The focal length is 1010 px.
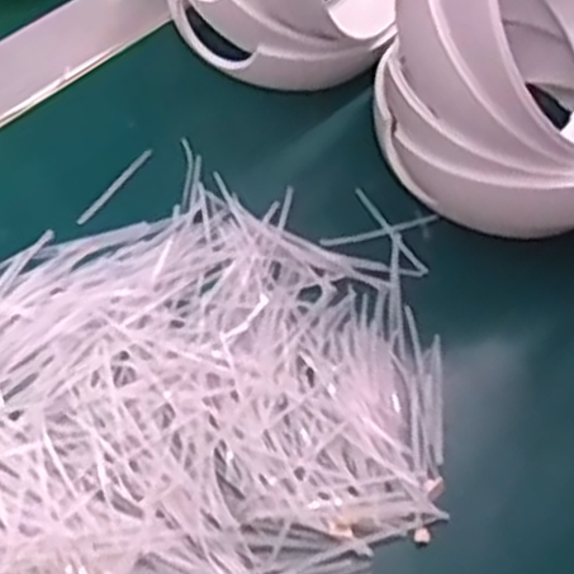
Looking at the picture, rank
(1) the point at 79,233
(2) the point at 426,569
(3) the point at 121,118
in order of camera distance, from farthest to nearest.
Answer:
(3) the point at 121,118
(1) the point at 79,233
(2) the point at 426,569

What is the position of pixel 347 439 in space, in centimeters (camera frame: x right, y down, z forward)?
(2.1, 5.2, 35.3)

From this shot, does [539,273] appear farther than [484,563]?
Yes

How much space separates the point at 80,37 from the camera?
44.9 centimetres

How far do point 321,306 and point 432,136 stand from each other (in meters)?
0.079

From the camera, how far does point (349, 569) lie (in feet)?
1.082

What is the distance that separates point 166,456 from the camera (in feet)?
1.103

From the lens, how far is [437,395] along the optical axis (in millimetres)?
373

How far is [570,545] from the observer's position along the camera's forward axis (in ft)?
1.170

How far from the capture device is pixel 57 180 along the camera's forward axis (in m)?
0.407

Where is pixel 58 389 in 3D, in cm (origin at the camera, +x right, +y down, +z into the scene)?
(-7.7, 3.5, 34.2)

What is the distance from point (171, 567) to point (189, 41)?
244 mm

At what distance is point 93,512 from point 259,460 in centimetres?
5.7

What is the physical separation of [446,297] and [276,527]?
12.2cm

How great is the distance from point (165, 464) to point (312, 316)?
8.2 cm

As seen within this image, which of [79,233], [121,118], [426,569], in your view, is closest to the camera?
[426,569]

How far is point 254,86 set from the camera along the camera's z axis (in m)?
0.460

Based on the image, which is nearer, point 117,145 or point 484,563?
point 484,563

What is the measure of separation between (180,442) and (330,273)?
9.6cm

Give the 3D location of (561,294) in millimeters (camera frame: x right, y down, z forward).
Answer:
(111, 2, 414)

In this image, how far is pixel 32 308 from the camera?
36.1 cm

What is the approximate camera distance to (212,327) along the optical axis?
0.369 metres
